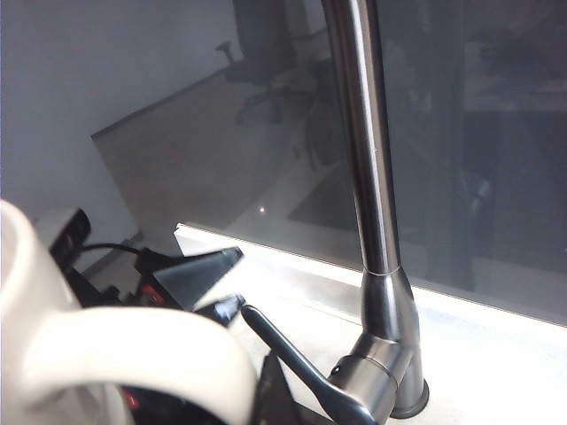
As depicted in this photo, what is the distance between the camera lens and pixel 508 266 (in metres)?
0.303

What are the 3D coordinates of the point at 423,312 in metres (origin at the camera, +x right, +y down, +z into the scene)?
(0.121, 0.091, 0.362)

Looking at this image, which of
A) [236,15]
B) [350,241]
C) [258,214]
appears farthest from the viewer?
[258,214]

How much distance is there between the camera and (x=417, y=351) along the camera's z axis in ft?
0.986

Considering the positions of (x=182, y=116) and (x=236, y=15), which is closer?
(x=236, y=15)

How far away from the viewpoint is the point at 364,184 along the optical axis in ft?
0.738

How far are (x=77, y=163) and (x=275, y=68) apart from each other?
43.3 cm

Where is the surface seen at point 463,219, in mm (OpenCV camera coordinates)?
(131, 6, 302)

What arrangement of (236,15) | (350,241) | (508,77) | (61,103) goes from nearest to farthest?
(508,77)
(236,15)
(350,241)
(61,103)

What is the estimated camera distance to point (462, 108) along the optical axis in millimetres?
259

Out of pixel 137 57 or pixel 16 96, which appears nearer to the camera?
pixel 137 57

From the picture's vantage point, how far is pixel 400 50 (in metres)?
0.261

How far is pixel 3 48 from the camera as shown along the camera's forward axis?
550 mm

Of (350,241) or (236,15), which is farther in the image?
(350,241)

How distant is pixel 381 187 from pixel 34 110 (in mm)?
582

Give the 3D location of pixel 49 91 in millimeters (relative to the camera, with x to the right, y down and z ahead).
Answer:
(-322, -161, 545)

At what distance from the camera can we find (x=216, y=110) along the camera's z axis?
0.389m

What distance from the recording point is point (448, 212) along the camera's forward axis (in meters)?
0.306

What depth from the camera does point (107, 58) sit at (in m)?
0.437

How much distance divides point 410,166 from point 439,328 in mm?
156

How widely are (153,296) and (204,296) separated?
0.038 m

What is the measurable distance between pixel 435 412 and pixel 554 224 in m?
0.177

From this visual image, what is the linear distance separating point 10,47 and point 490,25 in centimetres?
58.9
